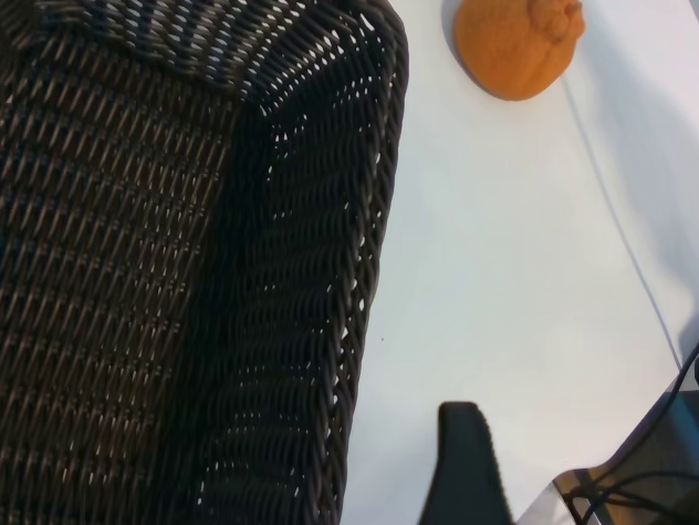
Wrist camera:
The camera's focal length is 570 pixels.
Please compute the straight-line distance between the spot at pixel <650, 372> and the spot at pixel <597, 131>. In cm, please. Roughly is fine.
21 cm
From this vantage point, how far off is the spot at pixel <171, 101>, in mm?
346 mm
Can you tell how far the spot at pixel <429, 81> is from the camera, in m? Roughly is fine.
0.39 m
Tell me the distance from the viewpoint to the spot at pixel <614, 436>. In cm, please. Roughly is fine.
45 cm
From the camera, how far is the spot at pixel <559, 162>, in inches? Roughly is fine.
18 in
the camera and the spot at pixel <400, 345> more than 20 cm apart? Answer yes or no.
Yes
